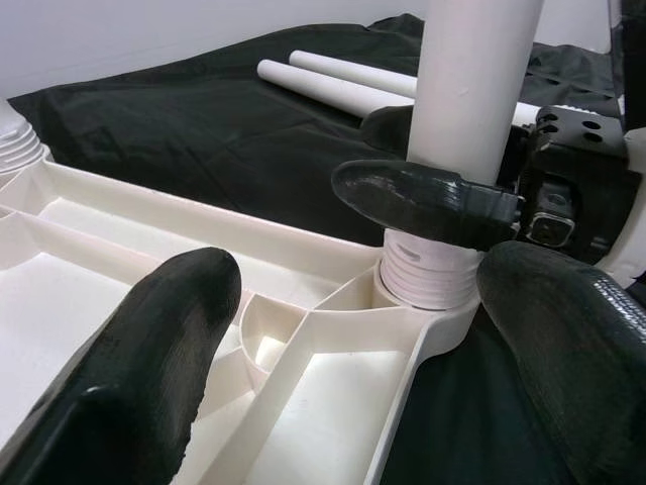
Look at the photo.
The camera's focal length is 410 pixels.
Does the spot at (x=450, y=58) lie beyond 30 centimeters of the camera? no
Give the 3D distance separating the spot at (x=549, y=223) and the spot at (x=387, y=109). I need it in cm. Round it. roughly 10 centimeters
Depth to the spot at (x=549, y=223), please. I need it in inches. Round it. The spot at (x=549, y=223) sits about 5 inches away.
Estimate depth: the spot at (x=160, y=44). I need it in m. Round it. Around 0.54 meters.
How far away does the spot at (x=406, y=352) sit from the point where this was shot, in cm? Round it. Looks like 20 centimeters.
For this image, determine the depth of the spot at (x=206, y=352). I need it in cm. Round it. Roughly 8 centimeters.
